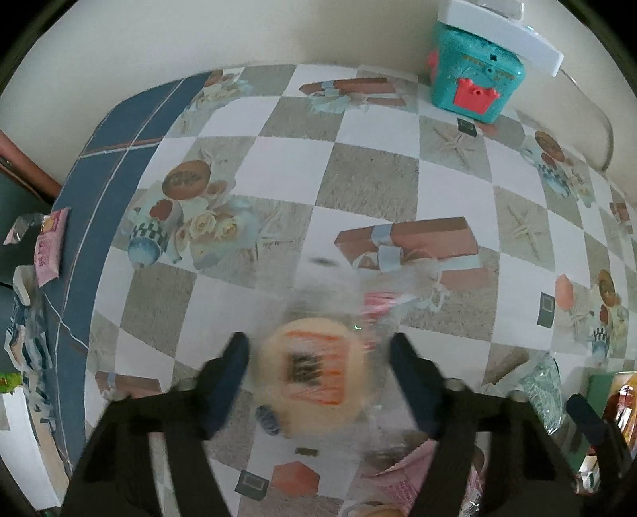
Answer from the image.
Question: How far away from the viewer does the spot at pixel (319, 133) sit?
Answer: approx. 175 mm

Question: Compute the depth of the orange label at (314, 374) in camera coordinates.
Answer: approx. 90 mm

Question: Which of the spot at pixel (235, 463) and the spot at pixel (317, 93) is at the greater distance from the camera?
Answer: the spot at pixel (317, 93)

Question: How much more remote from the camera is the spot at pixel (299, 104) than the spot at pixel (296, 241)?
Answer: approx. 35 mm

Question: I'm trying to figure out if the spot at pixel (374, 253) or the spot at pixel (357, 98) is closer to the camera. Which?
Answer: the spot at pixel (374, 253)

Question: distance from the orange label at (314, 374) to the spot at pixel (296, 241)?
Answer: approx. 87 mm

